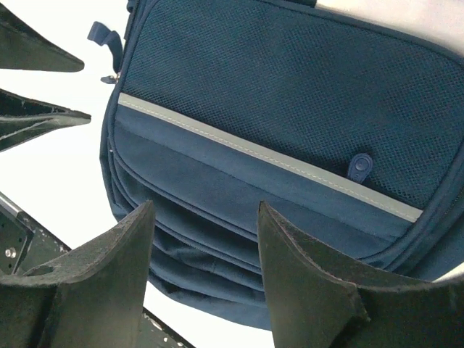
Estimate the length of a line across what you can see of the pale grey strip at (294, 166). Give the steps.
Physical span ≈ 22.9 cm
Opposite edges: (119, 95), (418, 216)
Span in pixels = √((418 − 119)² + (216 − 95)²) = 323 px
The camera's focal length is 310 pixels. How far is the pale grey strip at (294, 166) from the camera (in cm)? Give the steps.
Depth = focal length × physical span / span in pixels = 310 × 22.9 / 323 = 22.0 cm
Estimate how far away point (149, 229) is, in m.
0.136
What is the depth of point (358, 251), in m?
0.202
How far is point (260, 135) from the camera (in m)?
0.224
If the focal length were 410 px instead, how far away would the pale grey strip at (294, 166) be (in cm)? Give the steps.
Depth = focal length × physical span / span in pixels = 410 × 22.9 / 323 = 29.1 cm
